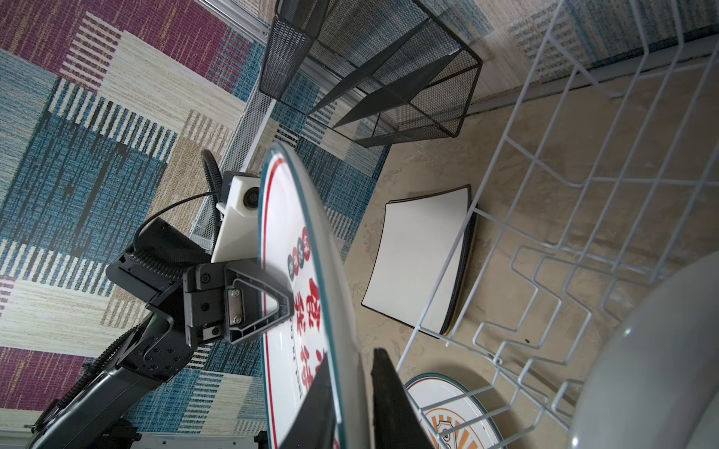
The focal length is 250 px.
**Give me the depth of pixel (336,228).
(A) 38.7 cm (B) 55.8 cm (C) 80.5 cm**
C

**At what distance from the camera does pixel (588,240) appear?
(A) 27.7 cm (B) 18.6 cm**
A

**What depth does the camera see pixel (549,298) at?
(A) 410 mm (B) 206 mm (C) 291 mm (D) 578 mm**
C

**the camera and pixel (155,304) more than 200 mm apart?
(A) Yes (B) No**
A

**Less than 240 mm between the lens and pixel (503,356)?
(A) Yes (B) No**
B

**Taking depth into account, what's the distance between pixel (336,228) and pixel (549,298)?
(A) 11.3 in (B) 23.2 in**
B

